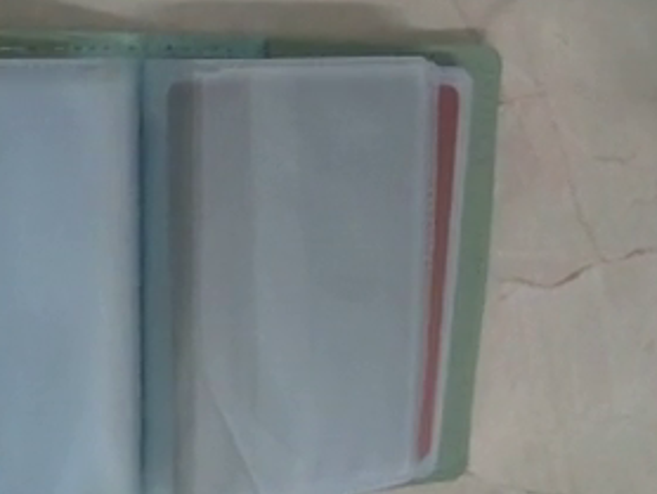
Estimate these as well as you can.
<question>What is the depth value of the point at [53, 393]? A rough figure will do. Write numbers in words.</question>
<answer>one hundred sixty-nine millimetres</answer>
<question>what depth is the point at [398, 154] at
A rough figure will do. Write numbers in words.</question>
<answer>one hundred ninety-three millimetres</answer>
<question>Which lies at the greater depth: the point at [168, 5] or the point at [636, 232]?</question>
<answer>the point at [636, 232]</answer>
